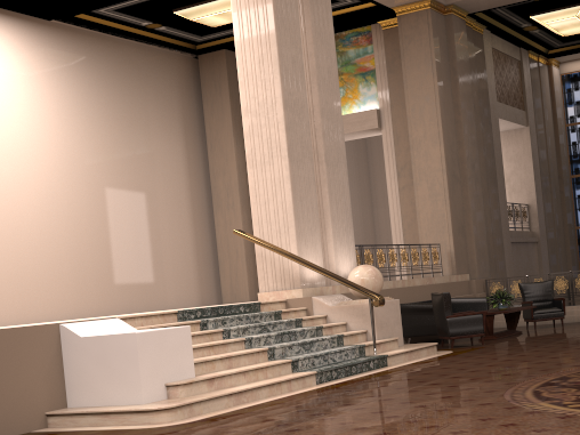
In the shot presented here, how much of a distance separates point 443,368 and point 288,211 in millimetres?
3706

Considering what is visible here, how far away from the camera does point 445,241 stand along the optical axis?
19030 millimetres

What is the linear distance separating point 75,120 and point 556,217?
1224 centimetres

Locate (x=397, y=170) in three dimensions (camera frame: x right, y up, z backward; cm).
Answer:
(219, 94, -2038)

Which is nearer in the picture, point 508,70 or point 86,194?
point 86,194

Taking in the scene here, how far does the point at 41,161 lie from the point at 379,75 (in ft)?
22.8

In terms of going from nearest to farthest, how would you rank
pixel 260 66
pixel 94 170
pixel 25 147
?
pixel 260 66
pixel 25 147
pixel 94 170

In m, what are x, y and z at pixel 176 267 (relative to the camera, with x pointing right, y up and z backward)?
(-2.32, -1.05, -20.86)

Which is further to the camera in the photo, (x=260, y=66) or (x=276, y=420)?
(x=260, y=66)

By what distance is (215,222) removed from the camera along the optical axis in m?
21.8

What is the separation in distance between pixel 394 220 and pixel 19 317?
7.60 m

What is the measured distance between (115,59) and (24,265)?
16.0ft

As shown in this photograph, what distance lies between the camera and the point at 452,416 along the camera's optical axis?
288 inches

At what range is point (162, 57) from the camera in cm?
2140

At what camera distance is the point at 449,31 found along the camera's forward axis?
1985 centimetres

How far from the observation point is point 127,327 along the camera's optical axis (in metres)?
10.3

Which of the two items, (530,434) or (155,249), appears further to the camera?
(155,249)

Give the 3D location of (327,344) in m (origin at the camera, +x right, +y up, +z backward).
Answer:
(0.46, -1.59, -12.51)

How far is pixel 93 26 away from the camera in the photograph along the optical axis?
763 inches

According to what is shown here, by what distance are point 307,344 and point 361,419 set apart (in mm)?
4450

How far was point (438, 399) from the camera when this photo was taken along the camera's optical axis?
8484 mm

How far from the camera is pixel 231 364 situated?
10.7 metres

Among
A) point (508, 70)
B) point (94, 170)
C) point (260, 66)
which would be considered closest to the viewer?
point (260, 66)
